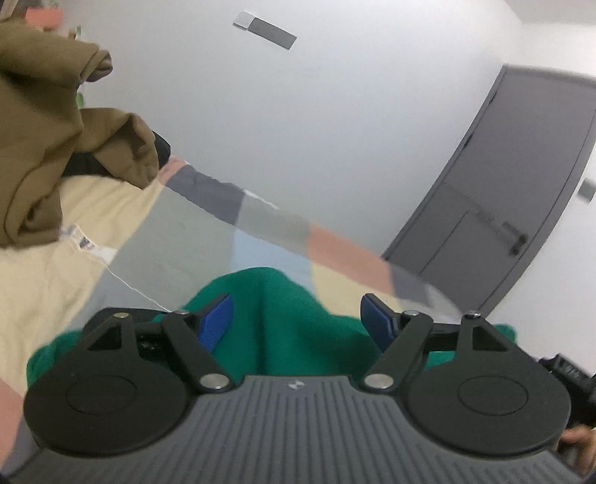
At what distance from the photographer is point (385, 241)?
1.93 meters

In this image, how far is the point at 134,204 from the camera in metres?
0.41

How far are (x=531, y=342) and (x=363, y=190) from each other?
1.30 meters

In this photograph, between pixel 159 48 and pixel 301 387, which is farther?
pixel 159 48

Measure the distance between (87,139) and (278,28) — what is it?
4.251 ft

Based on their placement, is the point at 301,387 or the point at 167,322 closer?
the point at 301,387

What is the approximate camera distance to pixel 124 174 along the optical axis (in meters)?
0.42

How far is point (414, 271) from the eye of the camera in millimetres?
1637

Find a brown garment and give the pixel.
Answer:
[48,149]

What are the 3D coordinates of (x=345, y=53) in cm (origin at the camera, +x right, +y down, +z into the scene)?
(24.2, -102.9, 130.1)

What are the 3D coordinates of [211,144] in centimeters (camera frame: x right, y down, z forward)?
(-51.3, -53.4, 146.9)

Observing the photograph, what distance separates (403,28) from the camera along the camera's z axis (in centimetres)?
123.2

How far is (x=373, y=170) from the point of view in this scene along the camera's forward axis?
1.66m

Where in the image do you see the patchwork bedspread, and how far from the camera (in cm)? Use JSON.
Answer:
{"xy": [193, 238], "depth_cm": 43.5}

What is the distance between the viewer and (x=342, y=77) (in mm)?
1371

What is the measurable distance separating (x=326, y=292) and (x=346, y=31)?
146.3 cm

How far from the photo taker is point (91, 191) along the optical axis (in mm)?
362

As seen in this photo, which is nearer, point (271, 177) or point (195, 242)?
point (195, 242)

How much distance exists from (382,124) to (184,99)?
3.779 ft
